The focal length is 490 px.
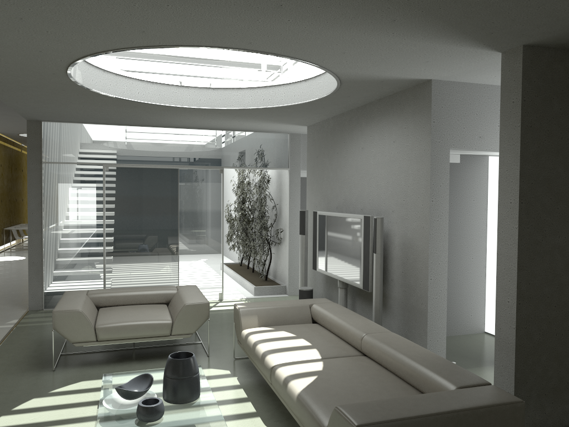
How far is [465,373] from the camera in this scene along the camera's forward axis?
9.90 ft

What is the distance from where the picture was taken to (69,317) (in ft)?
15.2

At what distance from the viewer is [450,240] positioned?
4.66 metres

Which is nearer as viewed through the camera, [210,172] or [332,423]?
[332,423]

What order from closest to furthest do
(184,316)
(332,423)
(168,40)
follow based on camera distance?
(332,423) → (168,40) → (184,316)

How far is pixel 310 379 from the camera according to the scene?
332cm

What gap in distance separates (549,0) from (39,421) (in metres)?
4.25

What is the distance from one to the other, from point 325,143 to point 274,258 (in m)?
3.03

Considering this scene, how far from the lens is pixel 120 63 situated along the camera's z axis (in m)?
4.92

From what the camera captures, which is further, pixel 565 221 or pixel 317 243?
pixel 317 243

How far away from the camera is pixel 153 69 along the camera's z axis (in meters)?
5.17

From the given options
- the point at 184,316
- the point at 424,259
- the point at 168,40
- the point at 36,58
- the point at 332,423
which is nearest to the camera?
the point at 332,423

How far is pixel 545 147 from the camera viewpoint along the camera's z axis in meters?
3.44

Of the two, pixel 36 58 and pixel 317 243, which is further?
pixel 317 243

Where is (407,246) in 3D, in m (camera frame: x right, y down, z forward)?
(1.18, 0.32, 4.73)

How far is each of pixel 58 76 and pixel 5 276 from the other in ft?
23.4

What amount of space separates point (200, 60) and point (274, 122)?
229cm

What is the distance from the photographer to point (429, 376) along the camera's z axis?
3032 millimetres

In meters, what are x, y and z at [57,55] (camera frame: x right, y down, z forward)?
(-1.70, -1.18, 3.69)

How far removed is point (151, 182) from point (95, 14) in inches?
186

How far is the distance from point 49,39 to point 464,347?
172 inches

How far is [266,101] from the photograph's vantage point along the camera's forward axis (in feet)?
18.8

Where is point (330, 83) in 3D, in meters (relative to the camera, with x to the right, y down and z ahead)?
(0.46, -1.30, 4.93)
